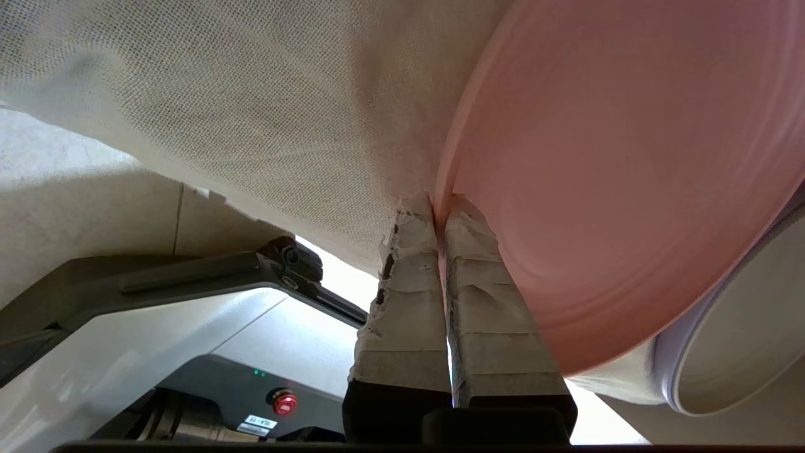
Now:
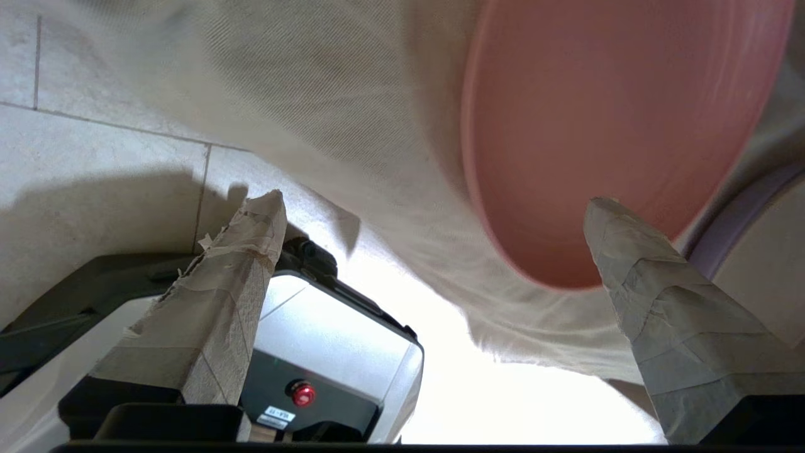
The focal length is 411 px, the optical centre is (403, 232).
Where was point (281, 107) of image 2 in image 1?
[218, 164]
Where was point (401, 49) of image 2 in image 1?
[355, 100]
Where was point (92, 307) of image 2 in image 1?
[59, 322]
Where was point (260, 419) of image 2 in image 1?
[241, 427]
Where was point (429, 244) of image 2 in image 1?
hidden
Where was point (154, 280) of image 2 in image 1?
[125, 293]
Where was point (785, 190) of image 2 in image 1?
[784, 223]
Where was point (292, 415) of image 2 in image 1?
[273, 423]
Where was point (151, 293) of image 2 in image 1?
[121, 308]
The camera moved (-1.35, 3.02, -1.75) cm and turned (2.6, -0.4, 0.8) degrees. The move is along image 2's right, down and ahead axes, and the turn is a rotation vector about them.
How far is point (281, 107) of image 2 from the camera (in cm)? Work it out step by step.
Same point in image 1: (218, 164)
Lens distortion: small
Without the rotation = (218, 164) rotated by (-2.6, 0.4, -0.8) degrees = (222, 186)
Shift in y = 186 - 107 = 79 px
Pixels from centre = 186 - 232 = -46 px
Depth = (focal length × move down - pixels from centre × move ahead) / shift = (411 × 3.02 - (-46) × (-1.75)) / 79 = (1241.22 - 80.5) / 79 = 1160.72 / 79 = 14.7 cm
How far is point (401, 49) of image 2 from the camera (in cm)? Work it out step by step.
Same point in image 1: (355, 100)
Lens distortion: small
Without the rotation = (355, 100) rotated by (-2.6, 0.4, -0.8) degrees = (357, 121)
Shift in y = 121 - 49 = 72 px
Pixels from centre = 121 - 232 = -111 px
Depth = (focal length × move down - pixels from centre × move ahead) / shift = (411 × 3.02 - (-111) × (-1.75)) / 72 = (1241.22 - 194.25) / 72 = 1046.97 / 72 = 14.5 cm
